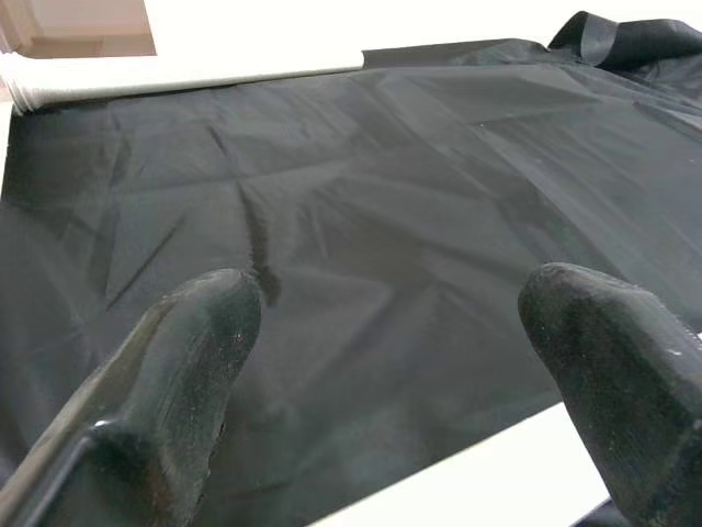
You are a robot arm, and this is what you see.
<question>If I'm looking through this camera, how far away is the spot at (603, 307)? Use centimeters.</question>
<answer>7.3 centimeters.</answer>
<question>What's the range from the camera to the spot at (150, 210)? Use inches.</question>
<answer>11.3 inches.</answer>
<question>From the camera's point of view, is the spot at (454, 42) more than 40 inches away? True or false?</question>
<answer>False.</answer>
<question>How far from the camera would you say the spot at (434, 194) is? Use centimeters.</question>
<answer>33.3 centimeters.</answer>
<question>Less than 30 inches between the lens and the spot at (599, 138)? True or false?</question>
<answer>True.</answer>
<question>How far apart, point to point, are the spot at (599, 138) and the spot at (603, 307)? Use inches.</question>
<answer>17.3 inches.</answer>
